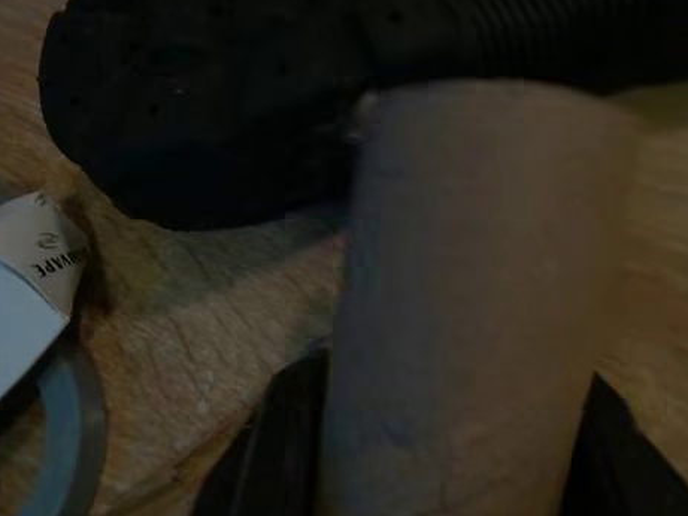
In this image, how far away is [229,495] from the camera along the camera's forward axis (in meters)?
0.071

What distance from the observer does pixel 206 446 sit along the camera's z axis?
0.121 metres

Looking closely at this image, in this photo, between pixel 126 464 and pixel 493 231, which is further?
pixel 126 464

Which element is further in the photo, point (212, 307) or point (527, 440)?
point (212, 307)

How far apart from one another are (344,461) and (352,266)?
0.079 ft

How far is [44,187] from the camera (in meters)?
0.162

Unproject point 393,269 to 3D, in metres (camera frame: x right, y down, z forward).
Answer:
(0.006, 0.001, 0.072)

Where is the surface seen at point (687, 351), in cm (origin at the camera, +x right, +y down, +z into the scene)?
(5.9, 1.6, 9.9)

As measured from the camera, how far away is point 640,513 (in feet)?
0.208

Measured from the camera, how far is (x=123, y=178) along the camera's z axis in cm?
11.8

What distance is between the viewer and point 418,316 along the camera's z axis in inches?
2.78

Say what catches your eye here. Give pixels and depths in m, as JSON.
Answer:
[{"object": "cardboard tube", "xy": [478, 322], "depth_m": 0.069}]

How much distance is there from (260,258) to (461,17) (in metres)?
0.065

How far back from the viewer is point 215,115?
0.108 m

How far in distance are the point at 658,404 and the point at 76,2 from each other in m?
0.139

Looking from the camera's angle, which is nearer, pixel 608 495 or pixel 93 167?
pixel 608 495

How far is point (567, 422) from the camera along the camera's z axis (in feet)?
0.236
